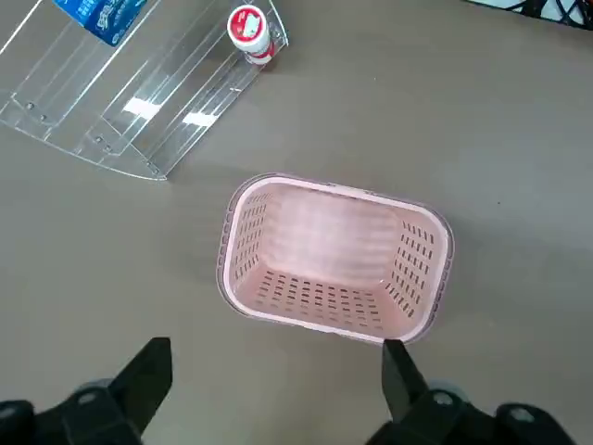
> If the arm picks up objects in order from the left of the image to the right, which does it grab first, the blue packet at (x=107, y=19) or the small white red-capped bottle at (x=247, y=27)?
The blue packet
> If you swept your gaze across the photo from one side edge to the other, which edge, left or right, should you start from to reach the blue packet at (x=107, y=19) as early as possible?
Left
